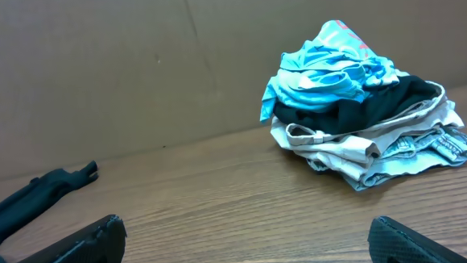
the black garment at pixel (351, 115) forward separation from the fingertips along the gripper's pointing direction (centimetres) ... 25.0
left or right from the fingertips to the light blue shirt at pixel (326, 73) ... right
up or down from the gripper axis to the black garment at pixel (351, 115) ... down
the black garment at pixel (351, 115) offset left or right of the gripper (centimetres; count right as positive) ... 13.6
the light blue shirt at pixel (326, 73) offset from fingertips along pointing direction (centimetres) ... 32.3
